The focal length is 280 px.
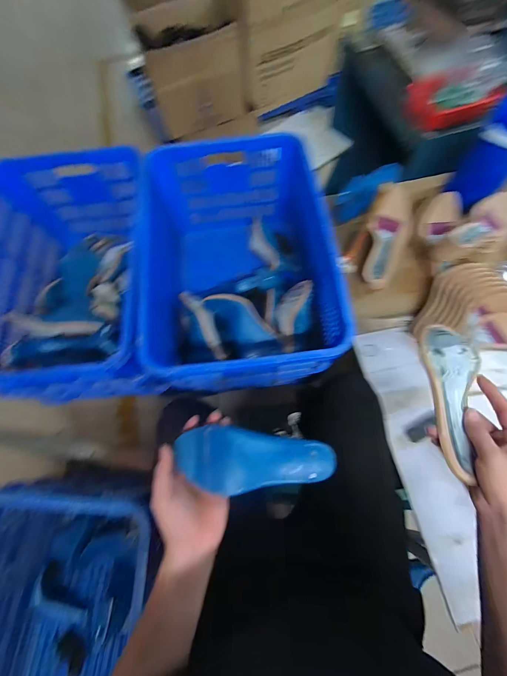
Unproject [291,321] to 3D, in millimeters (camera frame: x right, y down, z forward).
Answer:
(97, -44, 716)

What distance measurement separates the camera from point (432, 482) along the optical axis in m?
0.572

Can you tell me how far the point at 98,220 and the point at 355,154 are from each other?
3.562ft

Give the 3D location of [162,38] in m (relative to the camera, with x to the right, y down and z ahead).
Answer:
(-0.420, -1.386, 1.279)

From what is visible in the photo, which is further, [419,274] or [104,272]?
[104,272]

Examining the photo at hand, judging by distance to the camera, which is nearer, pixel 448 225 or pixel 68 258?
pixel 448 225

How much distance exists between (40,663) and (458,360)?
1274 millimetres

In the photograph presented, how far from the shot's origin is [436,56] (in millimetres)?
984

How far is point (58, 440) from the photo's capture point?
4.810 feet

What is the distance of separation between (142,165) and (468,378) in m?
0.851

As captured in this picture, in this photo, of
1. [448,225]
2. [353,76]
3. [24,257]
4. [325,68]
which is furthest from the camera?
[325,68]

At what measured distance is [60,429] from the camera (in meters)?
1.450

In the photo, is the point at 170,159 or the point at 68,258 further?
the point at 68,258

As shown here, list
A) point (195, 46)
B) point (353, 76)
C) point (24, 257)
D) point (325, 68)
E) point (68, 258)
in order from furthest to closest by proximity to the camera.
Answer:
point (325, 68), point (195, 46), point (353, 76), point (68, 258), point (24, 257)

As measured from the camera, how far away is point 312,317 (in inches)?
27.91

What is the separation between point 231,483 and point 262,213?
0.826 meters

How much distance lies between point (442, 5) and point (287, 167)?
2.725 ft

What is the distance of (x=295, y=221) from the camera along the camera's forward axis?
0.883m

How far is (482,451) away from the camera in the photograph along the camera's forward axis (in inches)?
13.86

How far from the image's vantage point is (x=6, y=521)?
2.273 ft

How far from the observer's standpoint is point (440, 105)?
0.799 metres

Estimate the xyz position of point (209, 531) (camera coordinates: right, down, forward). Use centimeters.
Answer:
(-5.7, 25.0, 35.8)

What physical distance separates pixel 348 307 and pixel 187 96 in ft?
5.384
